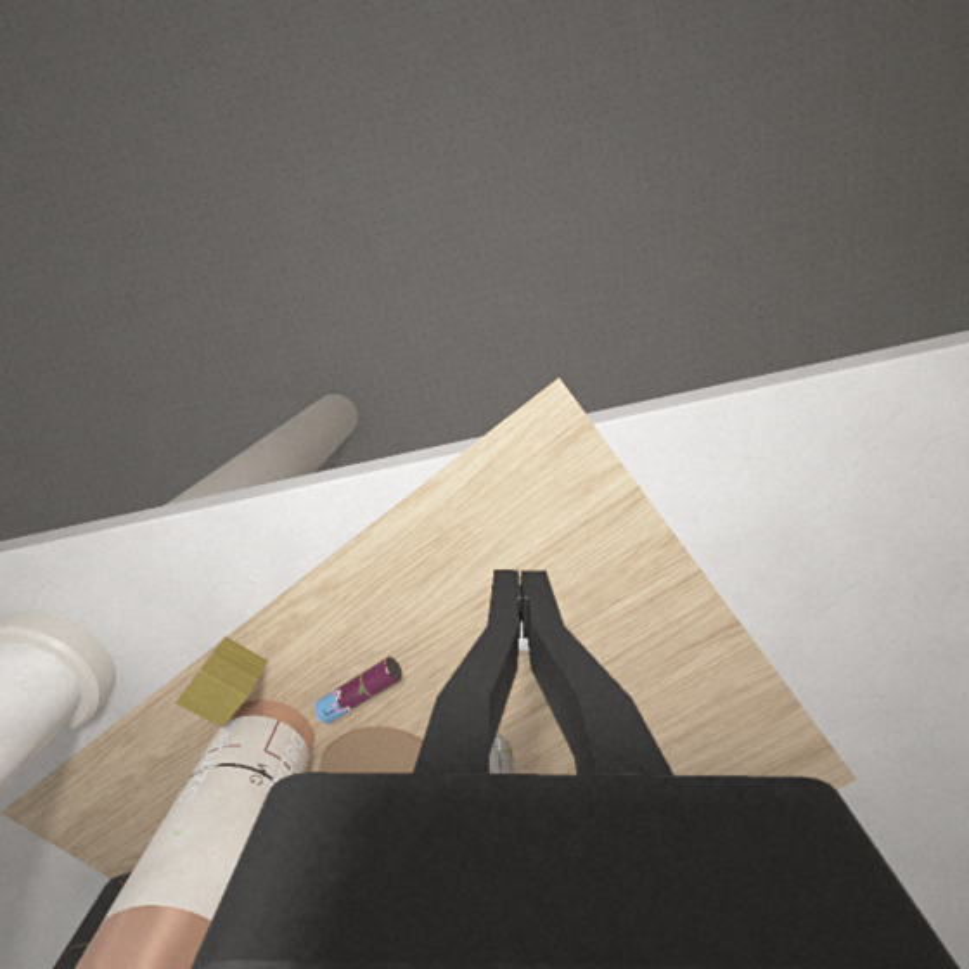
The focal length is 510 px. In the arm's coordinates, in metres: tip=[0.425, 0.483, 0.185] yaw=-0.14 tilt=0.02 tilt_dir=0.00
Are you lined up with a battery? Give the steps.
Battery: pixel (359, 689)
Spot straight below the gripper: (502, 456)
Error right in the picture ≈ -0.097 m
Error up in the picture ≈ -0.161 m
Picture right, in the arm's axes = (cos(yaw), sin(yaw)) = (cos(-0.14), sin(-0.14)) = (0.990, -0.140)
Picture up, in the arm's axes = (-sin(yaw), cos(yaw)) = (0.140, 0.990)
Move = error right × picture right + error up × picture up = -0.097 × (0.990, -0.140) + (-0.161) × (0.140, 0.990) = (-0.119, -0.146) m
New position = tip + move = (0.425, 0.483) + (-0.119, -0.146) = (0.306, 0.337) m
Distance to move = √((-0.119)² + (-0.146)²) = 0.188 m
Lined up (within 0.02 m)? 0.188 ≥ 0.02, so no
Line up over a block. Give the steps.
Block: pixel (222, 682)
Spot straight below the gripper: (502, 456)
Error right in the picture ≈ -0.178 m
Error up in the picture ≈ -0.138 m
Picture right, in the arm's axes = (cos(yaw), sin(yaw)) = (cos(-0.14), sin(-0.14)) = (0.990, -0.140)
Picture up, in the arm's axes = (-sin(yaw), cos(yaw)) = (0.140, 0.990)
Move = error right × picture right + error up × picture up = -0.178 × (0.990, -0.140) + (-0.138) × (0.140, 0.990) = (-0.196, -0.112) m
New position = tip + move = (0.425, 0.483) + (-0.196, -0.112) = (0.229, 0.371) m
Distance to move = √((-0.196)² + (-0.112)²) = 0.226 m
Already lined up (within 0.02 m)? 0.226 ≥ 0.02, so no
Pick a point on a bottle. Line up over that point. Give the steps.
Bottle: pixel (201, 841)
Spot straight below the gripper: (502, 456)
Error right in the picture ≈ -0.167 m
Error up in the picture ≈ -0.186 m
Picture right, in the arm's axes = (cos(yaw), sin(yaw)) = (cos(-0.14), sin(-0.14)) = (0.990, -0.140)
Picture up, in the arm's axes = (-sin(yaw), cos(yaw)) = (0.140, 0.990)
Move = error right × picture right + error up × picture up = -0.167 × (0.990, -0.140) + (-0.186) × (0.140, 0.990) = (-0.191, -0.161) m
New position = tip + move = (0.425, 0.483) + (-0.191, -0.161) = (0.234, 0.322) m
Distance to move = √((-0.191)² + (-0.161)²) = 0.250 m
Already lined up (within 0.02 m)? 0.250 ≥ 0.02, so no
